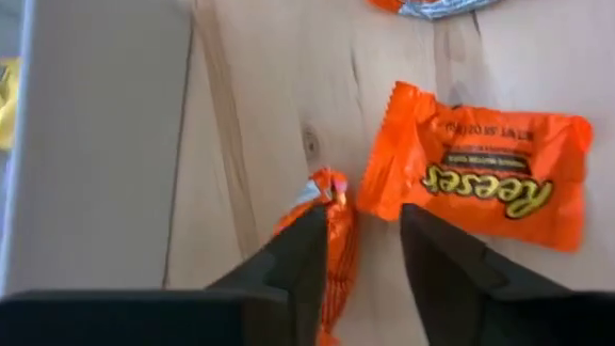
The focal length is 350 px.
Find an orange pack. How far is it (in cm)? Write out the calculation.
Pixel: (485, 164)
Opposite edges: (374, 147), (582, 187)
Apparent span = √((582 - 374)² + (187 - 147)²) = 212 px
Physical span ≈ 8.2 cm
Depth = focal length · physical span / apparent span = 350 · 8.2 / 212 = 13.5 cm
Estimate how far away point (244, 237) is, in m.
0.173
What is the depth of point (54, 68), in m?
0.109
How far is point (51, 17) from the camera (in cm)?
10.7
